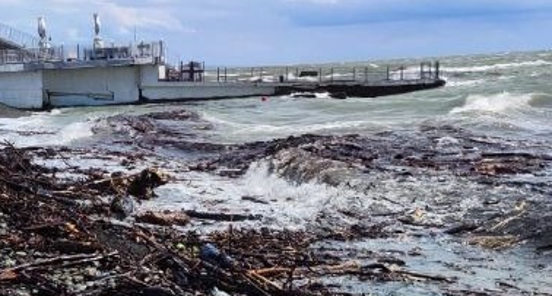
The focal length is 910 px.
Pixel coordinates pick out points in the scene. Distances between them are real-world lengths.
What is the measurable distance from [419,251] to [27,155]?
14321mm

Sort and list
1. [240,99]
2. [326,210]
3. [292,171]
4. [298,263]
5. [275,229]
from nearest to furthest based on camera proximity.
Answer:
[298,263], [275,229], [326,210], [292,171], [240,99]

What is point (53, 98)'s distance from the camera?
5166 centimetres

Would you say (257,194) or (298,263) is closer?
(298,263)

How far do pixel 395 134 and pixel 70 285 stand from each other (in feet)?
74.6

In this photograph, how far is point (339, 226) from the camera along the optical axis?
14.0m

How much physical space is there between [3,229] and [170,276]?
297 cm

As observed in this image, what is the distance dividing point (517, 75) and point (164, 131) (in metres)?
42.3

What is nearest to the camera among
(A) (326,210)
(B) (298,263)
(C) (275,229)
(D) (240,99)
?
(B) (298,263)

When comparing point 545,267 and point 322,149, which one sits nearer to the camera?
point 545,267

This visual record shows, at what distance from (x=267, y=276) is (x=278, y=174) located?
11.4 m

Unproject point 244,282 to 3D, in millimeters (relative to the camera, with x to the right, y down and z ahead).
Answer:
(-287, 1231, 8262)

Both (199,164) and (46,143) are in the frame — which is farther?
(46,143)

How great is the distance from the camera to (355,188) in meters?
17.7

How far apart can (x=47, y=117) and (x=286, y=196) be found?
29.7m

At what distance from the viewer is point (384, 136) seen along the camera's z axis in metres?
29.5

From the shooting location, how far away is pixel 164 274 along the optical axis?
8.42 m

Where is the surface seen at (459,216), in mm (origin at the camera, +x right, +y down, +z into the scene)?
(2964, 1123, 14966)

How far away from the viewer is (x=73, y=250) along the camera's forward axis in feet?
31.1

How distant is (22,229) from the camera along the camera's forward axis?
10.4 metres

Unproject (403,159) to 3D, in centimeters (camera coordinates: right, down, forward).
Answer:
(312, 30, 2262)

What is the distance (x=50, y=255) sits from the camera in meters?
9.08

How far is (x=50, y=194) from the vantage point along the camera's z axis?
14.9 m
